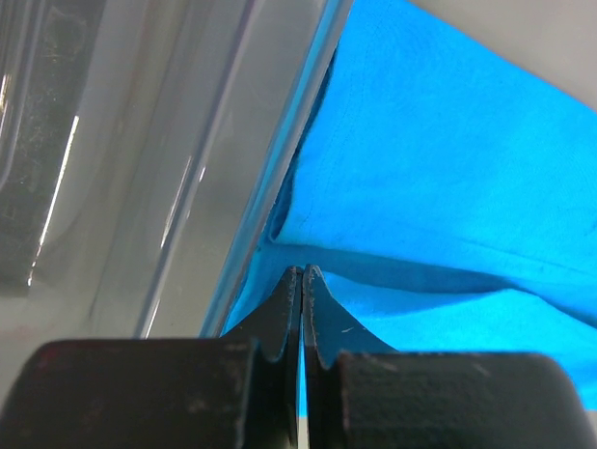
Q1. Which is farther out, point (283,227) or point (23,185)? Tell me briefly.
A1. Looking at point (283,227) and point (23,185), the one further back is point (283,227).

Q2. What's the distance to point (295,234) from the camera position? Tell me briefly.
A2. The z-distance from the camera to point (295,234) is 7.0 inches.

Q3. Work out which of point (575,320) and point (78,48) is closer to the camera. Tell me briefly.
A3. Comparing point (575,320) and point (78,48), the smaller distance from the camera belongs to point (78,48).

Q4. How far are point (295,234) and point (575,320) from each other? Tell me briefly.
A4. From point (295,234) to point (575,320) it is 10.4 inches.

Q5. From point (78,48), how far is point (382,26)? Tell me briefly.
A5. The distance from point (78,48) to point (382,26) is 4.5 inches.

Q6. Less than 9 inches between the lens and point (47,267)? Answer yes or no.
A6. yes

Q7. Q: distance between point (47,267) and point (283,227)? Tell me briefly.
A7. The actual distance between point (47,267) and point (283,227) is close to 3.8 inches.

